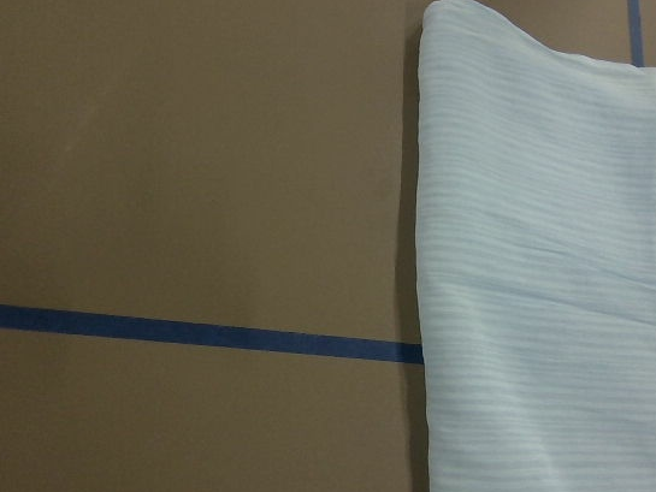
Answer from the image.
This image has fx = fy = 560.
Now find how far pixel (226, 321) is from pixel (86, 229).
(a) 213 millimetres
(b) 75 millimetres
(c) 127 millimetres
b

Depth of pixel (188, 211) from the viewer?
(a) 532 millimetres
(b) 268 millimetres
b

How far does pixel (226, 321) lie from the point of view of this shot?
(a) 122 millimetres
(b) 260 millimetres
b

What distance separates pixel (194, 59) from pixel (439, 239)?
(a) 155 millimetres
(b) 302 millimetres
a

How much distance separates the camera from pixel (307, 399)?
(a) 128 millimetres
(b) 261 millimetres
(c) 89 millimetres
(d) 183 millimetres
b

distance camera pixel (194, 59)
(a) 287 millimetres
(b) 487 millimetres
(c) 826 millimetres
a

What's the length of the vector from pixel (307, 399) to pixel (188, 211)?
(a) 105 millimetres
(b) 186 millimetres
a

